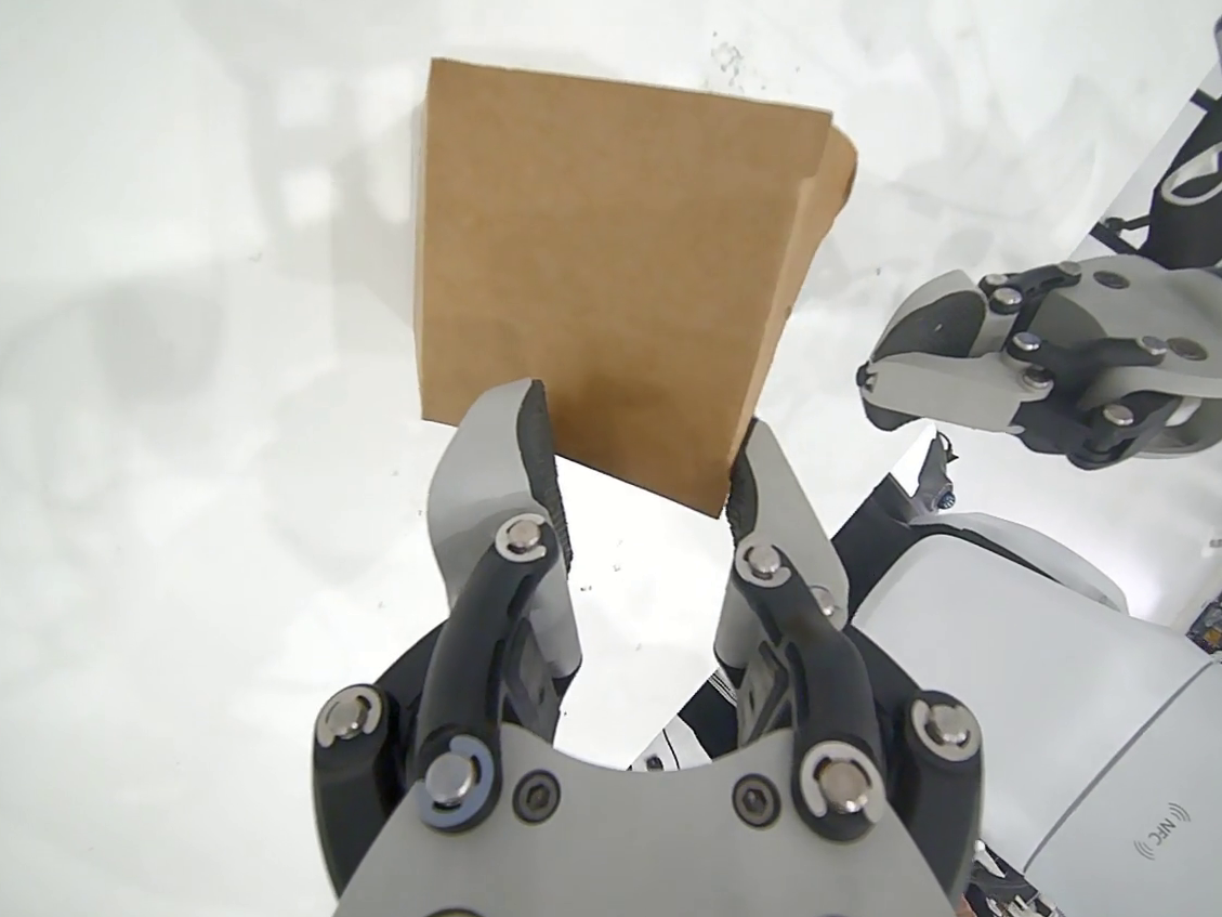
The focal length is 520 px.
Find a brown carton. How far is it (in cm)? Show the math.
Pixel: (618, 244)
Opposite edges: (588, 464), (648, 87)
Size in pixels = √((648 − 588)² + (464 − 87)²) = 382 px
Real size ≈ 9.0 cm
Distance = focal length × real size ÷ size in pixels = 520 × 9.0 ÷ 382 = 12.3 cm
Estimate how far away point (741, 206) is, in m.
0.110
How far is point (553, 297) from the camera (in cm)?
13.2
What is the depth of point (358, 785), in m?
0.061
